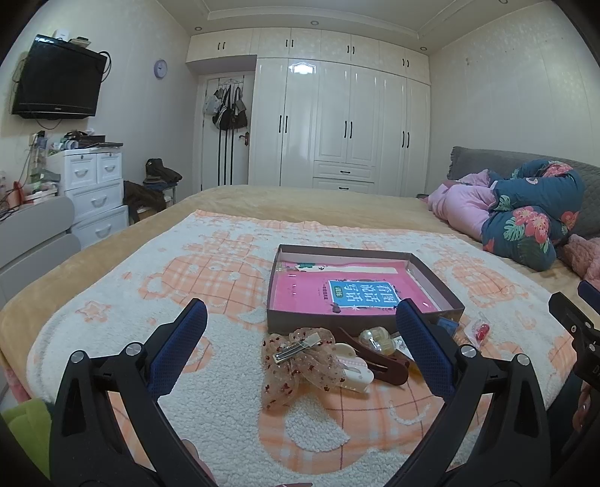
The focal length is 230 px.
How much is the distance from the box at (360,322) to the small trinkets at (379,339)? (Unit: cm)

4.0

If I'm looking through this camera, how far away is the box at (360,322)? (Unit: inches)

10.6

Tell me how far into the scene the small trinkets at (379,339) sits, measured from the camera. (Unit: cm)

23.3

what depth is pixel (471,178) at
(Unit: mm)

1396

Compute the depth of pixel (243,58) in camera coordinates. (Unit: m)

2.254

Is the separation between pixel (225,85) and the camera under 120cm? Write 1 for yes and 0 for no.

0

